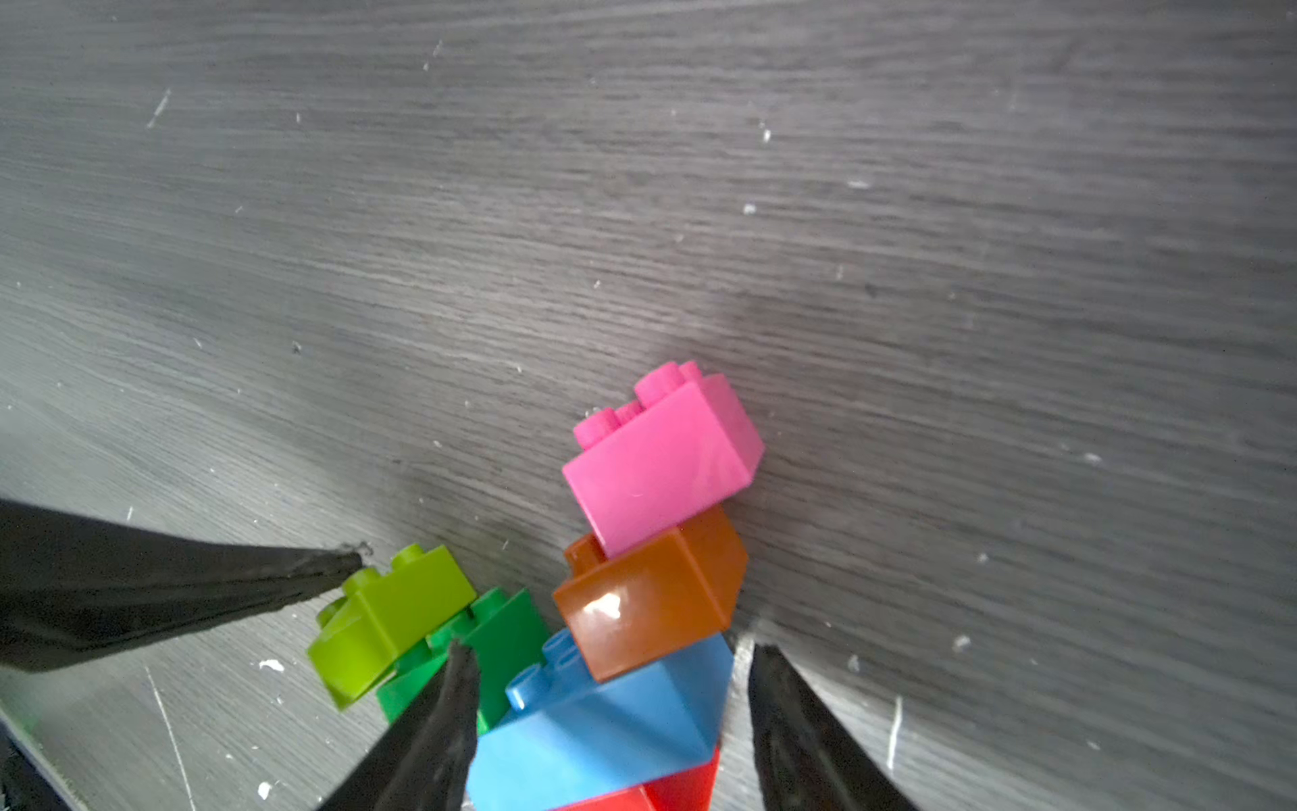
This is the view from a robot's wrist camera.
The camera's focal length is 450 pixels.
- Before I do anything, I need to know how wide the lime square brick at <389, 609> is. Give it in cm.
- About 2.4 cm
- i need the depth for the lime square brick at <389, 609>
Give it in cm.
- About 11.7 cm
